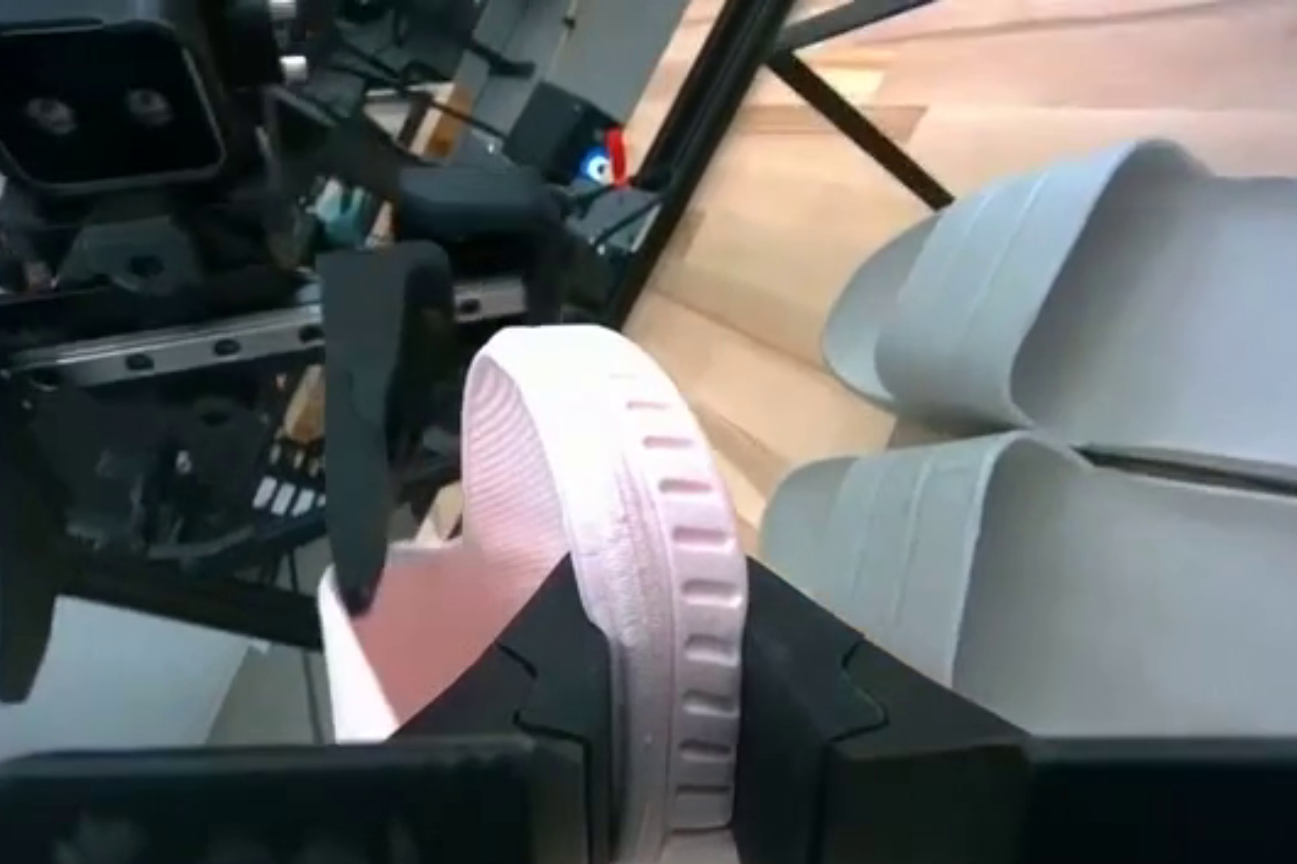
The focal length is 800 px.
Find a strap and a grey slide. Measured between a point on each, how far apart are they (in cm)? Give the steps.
Strap: pixel (1004, 236), depth ~ 26.7 cm
Grey slide: pixel (1129, 307), depth ~ 25.8 cm
Difference across the image ~ 4.5 cm
Depth difference = 26.7 - 25.8 = 0.9 cm
Distance = sqrt(difference across the image**2 + depth difference**2) = sqrt(4.5**2 + 0.9**2) = 4.6 cm
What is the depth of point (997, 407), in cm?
24.7
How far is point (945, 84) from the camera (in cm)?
46.3
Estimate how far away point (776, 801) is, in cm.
7.2
